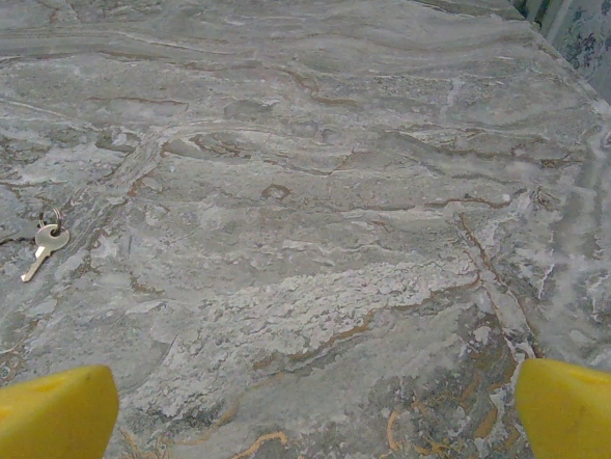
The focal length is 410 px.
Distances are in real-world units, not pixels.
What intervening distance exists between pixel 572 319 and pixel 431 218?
0.076 metres

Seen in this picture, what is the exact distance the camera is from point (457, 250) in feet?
0.637

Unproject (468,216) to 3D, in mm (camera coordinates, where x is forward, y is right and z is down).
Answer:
(208, 84, -7)

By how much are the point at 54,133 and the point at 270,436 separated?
219mm

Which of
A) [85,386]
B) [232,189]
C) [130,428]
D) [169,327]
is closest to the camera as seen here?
[85,386]

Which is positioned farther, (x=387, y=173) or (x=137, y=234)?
(x=387, y=173)

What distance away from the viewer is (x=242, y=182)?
0.222m

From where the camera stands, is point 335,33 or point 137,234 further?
point 335,33

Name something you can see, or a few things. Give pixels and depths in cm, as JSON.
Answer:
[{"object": "key", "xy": [44, 244], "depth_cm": 19.4}]

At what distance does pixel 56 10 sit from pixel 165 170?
244 mm

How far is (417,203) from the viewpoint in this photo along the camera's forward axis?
21.4 centimetres

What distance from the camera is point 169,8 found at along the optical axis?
0.358 meters

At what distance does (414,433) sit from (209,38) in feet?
1.024

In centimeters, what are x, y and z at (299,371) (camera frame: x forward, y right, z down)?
(15.7, -0.2, 5.5)

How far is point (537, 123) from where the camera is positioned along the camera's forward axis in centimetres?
25.9

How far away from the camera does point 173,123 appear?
0.255 metres

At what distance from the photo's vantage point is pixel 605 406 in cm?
6.7

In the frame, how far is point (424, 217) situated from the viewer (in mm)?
207
